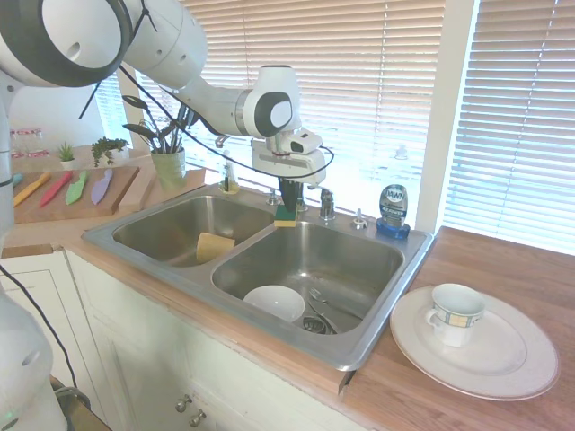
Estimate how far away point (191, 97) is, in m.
0.65
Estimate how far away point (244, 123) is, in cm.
66.7
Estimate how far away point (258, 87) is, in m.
0.67
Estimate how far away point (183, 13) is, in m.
0.46
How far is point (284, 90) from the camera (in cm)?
70.4
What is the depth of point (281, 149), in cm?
76.9
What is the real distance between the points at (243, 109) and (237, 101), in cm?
2.3
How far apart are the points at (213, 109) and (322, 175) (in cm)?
27.0
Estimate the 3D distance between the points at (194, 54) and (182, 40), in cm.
2.6
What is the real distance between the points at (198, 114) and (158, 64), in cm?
23.7
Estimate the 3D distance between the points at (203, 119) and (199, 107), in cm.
4.0
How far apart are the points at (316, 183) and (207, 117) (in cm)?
26.8
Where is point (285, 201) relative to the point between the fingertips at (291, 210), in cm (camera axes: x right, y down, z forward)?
-1.6, -2.2, -1.8
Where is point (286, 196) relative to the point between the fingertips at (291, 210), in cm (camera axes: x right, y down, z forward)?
-1.4, -3.5, -2.9
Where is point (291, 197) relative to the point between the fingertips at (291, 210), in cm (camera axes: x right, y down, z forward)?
0.0, -3.2, -3.9
